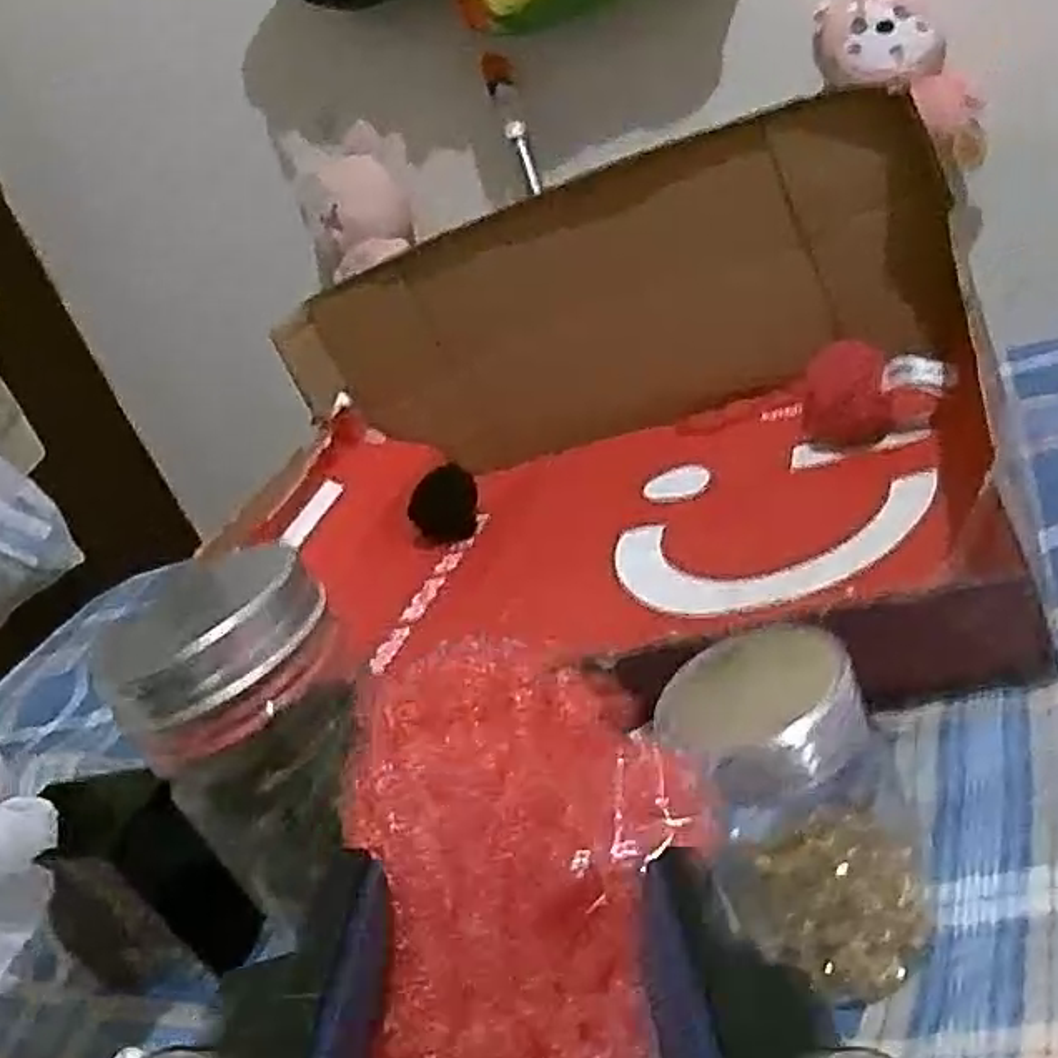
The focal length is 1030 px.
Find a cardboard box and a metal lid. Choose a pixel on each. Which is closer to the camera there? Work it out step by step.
Cardboard box: at (613, 340), depth ≈ 52.0 cm
Metal lid: at (215, 626), depth ≈ 20.7 cm
Comparison: 20.7 < 52.0
Answer: metal lid
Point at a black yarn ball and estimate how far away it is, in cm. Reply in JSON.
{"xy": [446, 498], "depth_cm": 51.9}
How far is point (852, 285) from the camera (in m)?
0.454
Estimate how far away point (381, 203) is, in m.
1.323
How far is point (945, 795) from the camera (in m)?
0.243
